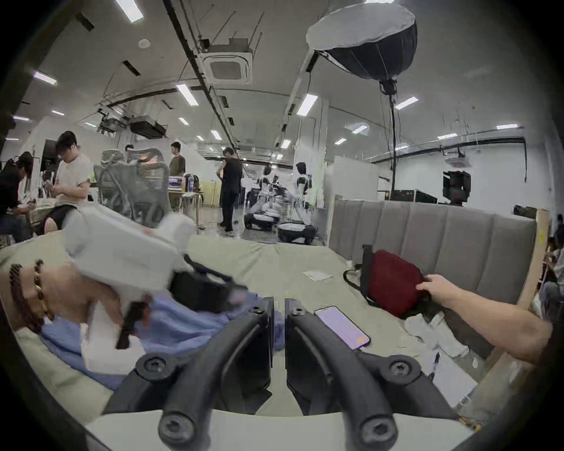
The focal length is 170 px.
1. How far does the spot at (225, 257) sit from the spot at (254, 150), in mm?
7153mm
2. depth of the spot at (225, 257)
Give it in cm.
72.5cm
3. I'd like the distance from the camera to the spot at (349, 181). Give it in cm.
297.1cm
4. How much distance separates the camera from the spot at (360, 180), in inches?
116.3in
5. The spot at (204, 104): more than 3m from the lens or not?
yes
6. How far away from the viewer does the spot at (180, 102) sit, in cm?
449.7cm
